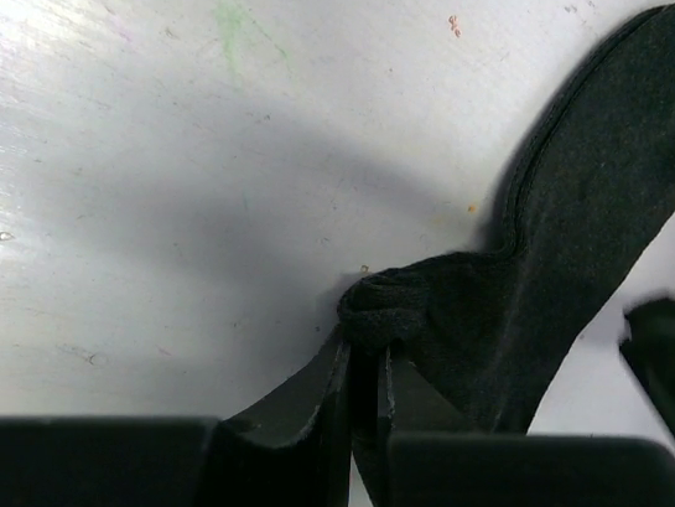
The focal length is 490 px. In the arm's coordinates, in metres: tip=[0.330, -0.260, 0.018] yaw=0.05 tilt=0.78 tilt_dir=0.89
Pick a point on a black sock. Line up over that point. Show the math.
Black sock: pixel (488, 325)
Spot straight below the gripper: (358, 328)
Offset right in the picture ≈ 0.049 m
Offset up in the picture ≈ -0.007 m
Picture right, in the arm's axes = (cos(yaw), sin(yaw)) = (cos(0.05), sin(0.05)) = (0.999, 0.050)
Picture up, in the arm's axes = (-sin(yaw), cos(yaw)) = (-0.050, 0.999)
Move = offset right × picture right + offset up × picture up = 0.049 × (0.999, 0.050) + (-0.007) × (-0.050, 0.999) = (0.049, -0.005) m
Target = tip + move = (0.330, -0.260) + (0.049, -0.005) = (0.379, -0.265) m
Length of the move = √(0.049² + (-0.005)²) = 0.049 m
Lined up to begin with (within 0.02 m)? 0.049 ≥ 0.02, so no
